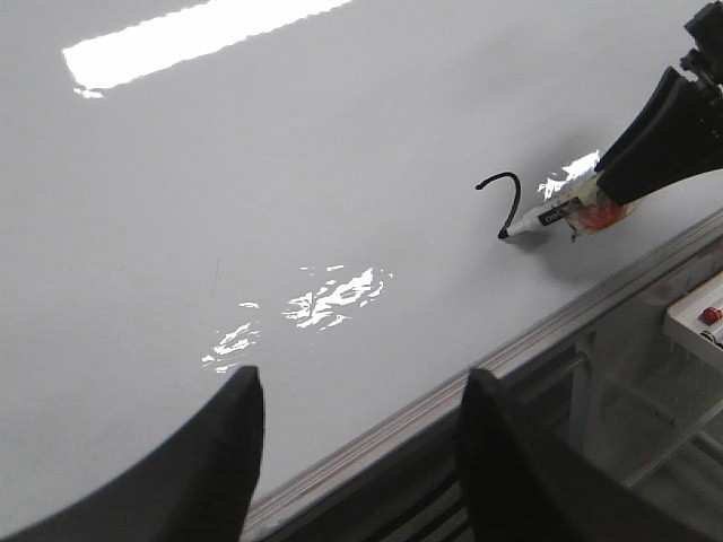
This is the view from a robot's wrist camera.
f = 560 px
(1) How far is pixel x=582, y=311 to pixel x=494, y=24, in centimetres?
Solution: 21.0 cm.
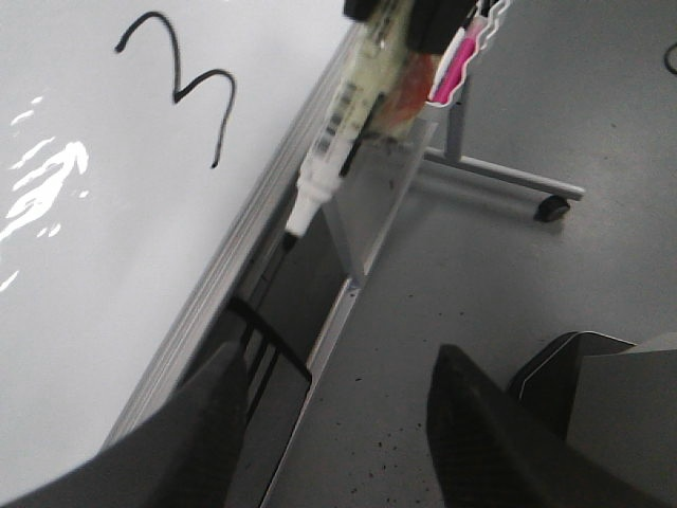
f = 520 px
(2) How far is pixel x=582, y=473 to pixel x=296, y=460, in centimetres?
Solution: 103.3 cm.
